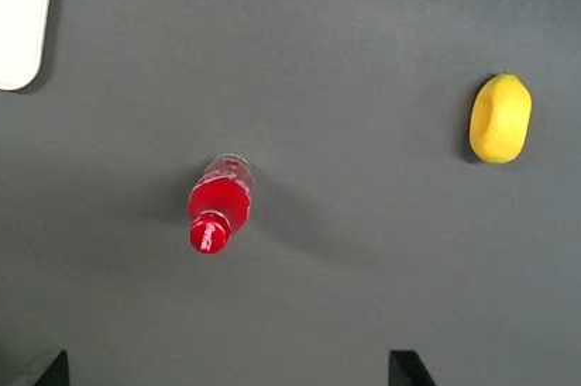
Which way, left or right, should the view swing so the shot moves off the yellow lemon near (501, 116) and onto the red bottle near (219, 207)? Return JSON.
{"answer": "left"}
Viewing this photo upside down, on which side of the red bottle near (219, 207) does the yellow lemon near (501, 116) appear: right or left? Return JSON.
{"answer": "left"}
